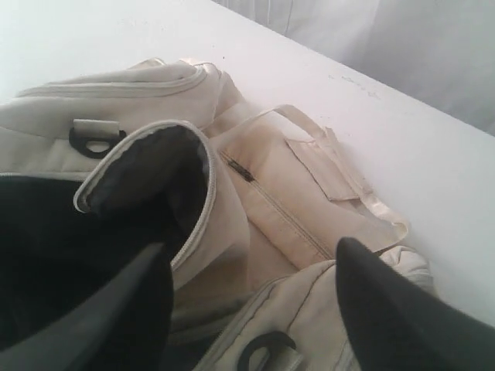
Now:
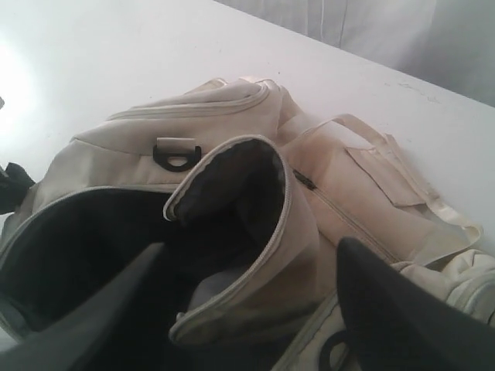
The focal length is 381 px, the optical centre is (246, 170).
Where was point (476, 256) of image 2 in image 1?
[402, 253]
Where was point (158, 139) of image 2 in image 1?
[74, 121]
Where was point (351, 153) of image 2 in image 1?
[290, 145]
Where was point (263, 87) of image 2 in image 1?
[199, 70]
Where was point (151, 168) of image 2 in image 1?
[67, 154]
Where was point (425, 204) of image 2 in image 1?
[358, 199]
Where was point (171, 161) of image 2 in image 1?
[90, 146]
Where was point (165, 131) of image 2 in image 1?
[84, 113]
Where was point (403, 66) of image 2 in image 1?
[346, 60]
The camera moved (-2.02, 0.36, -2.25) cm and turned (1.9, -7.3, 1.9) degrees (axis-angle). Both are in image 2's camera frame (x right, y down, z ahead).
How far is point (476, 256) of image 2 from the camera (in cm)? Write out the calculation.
Same point in image 1: (402, 253)
Lens distortion: small
With the camera's turn undone = (402, 253) rotated by (-1.9, 7.3, -1.9) degrees = (467, 266)
Shift in y = 266 − 256 = 10 px
Pixels from centre = 266 − 170 = 96 px
Depth = (focal length × move down − pixels from centre × move ahead) / shift = (381 × 0.36 − 96 × (-2.25)) / 10 = (137.16 − (-216)) / 10 = 353.16 / 10 = 35.3 cm
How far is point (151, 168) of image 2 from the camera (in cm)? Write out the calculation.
Same point in image 1: (67, 154)
Lens distortion: small
With the camera's turn undone = (67, 154) rotated by (-1.9, 7.3, -1.9) degrees = (123, 172)
Shift in x = 123 − 151 = -28 px
Pixels from centre = 123 − 246 = -123 px
Depth = (focal length × move right − pixels from centre × move ahead) / shift = (381 × (-2.02) − (-123) × (-2.25)) / (-28) = (-769.62 − 276.75) / (-28) = -1046.37 / (-28) = 37.4 cm
